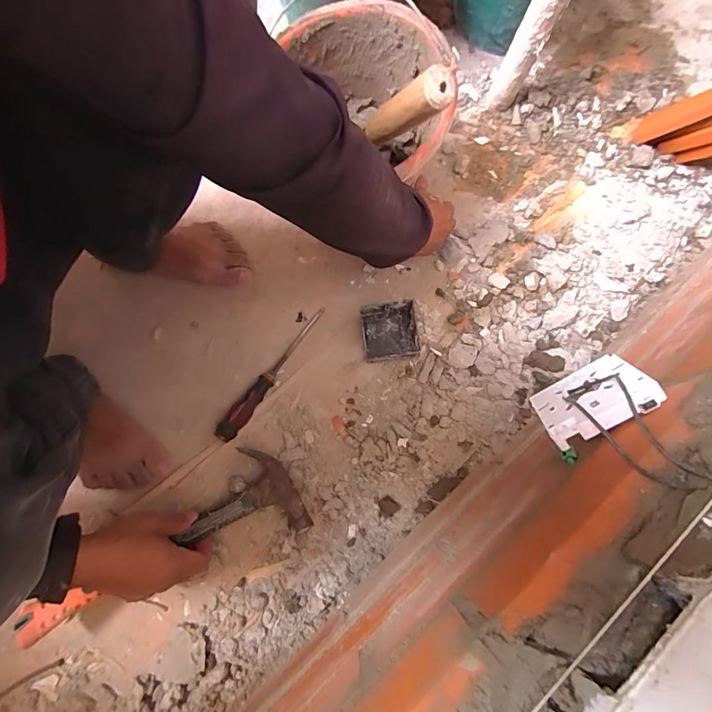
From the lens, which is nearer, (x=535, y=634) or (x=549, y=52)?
(x=535, y=634)

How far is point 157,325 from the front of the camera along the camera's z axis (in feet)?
1.855

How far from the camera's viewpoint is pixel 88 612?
463 mm

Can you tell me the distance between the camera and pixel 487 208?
63.4 cm

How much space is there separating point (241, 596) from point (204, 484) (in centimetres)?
14.4

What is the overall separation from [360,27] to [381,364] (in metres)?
0.434

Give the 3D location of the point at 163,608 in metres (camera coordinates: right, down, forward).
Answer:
(-0.235, 0.308, 0.465)

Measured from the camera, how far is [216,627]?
0.459m

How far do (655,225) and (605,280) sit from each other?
0.137 meters

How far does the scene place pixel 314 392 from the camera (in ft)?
1.777

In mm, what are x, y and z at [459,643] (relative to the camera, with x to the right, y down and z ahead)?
(63, 176, 237)

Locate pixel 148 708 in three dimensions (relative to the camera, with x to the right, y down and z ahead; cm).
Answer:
(-23.6, 40.1, 43.1)

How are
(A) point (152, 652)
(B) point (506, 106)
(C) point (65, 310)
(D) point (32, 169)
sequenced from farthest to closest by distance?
(B) point (506, 106), (C) point (65, 310), (A) point (152, 652), (D) point (32, 169)

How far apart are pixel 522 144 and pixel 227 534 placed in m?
0.760

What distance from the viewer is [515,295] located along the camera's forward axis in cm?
58.5

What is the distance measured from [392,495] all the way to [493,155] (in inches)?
22.52

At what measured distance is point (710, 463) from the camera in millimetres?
250

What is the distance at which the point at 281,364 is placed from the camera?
54.9 centimetres

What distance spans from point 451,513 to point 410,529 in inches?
2.98

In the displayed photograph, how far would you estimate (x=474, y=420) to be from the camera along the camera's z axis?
1.720 feet

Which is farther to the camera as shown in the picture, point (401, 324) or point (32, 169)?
point (401, 324)

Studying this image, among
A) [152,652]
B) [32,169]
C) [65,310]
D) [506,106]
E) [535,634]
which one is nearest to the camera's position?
[535,634]

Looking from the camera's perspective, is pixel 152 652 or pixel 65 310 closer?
pixel 152 652
